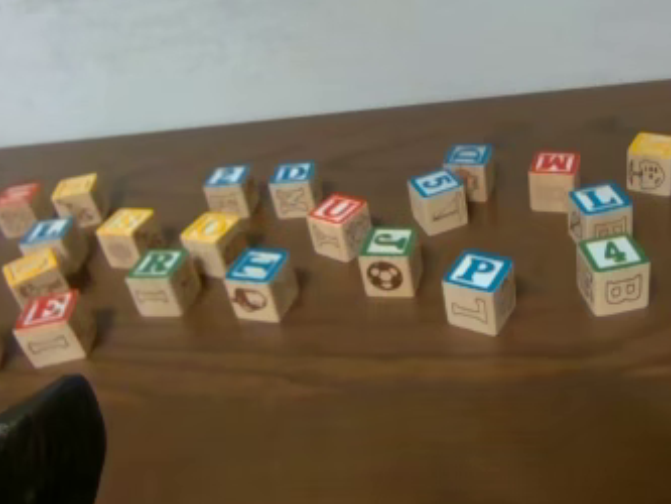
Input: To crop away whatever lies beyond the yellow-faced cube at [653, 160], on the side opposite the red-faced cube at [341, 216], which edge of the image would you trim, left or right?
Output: right
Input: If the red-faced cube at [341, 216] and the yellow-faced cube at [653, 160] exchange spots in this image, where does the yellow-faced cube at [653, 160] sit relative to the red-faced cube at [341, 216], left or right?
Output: left
